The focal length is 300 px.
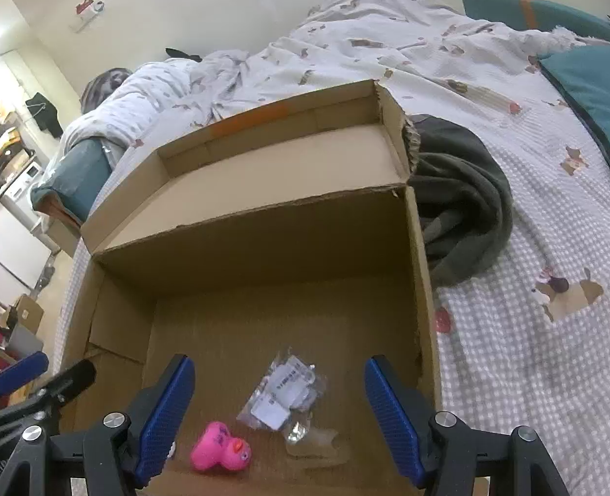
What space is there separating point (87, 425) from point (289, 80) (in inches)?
34.78

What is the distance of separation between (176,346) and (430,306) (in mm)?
255

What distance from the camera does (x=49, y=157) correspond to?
2.175 m

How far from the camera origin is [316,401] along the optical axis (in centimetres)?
20.7

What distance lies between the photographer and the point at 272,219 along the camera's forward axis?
0.646 feet

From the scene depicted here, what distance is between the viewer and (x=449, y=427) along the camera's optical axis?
0.068 metres

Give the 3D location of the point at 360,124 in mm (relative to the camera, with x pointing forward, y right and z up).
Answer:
(310, 63, 136)

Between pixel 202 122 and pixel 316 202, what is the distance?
71.0cm

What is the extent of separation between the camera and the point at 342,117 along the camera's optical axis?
0.311 metres

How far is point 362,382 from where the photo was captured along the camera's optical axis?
0.685ft

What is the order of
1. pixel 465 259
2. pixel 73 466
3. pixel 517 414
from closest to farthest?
1. pixel 73 466
2. pixel 517 414
3. pixel 465 259

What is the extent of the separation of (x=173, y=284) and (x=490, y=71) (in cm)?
73.5

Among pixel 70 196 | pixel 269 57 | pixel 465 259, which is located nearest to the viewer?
pixel 465 259

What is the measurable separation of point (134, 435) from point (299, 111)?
13.05 inches

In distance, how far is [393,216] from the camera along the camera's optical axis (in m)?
0.186

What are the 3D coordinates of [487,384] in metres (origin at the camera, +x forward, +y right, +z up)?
(0.176, 0.138, -0.095)

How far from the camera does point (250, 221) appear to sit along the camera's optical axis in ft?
0.651

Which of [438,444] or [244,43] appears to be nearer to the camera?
[438,444]

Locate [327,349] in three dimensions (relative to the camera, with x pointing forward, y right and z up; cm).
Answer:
(23.3, 1.9, -8.1)

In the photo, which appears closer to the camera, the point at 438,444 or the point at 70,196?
the point at 438,444

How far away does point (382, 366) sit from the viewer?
0.102 meters

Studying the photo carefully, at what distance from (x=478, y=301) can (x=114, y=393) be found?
0.353m

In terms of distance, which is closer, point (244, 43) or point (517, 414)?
point (517, 414)
